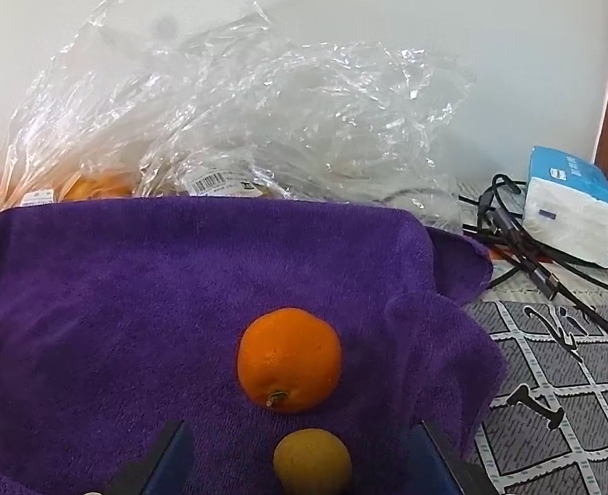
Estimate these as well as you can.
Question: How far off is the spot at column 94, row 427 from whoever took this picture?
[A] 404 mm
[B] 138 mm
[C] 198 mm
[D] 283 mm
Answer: [B] 138 mm

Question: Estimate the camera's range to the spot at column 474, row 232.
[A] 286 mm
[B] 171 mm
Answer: [A] 286 mm

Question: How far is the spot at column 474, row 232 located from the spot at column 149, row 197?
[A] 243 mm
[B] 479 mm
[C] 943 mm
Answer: [A] 243 mm

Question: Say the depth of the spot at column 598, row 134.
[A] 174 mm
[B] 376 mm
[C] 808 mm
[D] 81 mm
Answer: [B] 376 mm

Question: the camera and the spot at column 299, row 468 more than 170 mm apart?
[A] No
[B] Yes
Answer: [A] No

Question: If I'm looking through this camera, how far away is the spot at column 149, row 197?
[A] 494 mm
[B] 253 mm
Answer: [B] 253 mm

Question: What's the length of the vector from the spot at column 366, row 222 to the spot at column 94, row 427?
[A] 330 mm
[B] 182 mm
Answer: [B] 182 mm

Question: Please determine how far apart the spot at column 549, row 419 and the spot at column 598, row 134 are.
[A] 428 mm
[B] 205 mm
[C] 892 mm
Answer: [A] 428 mm

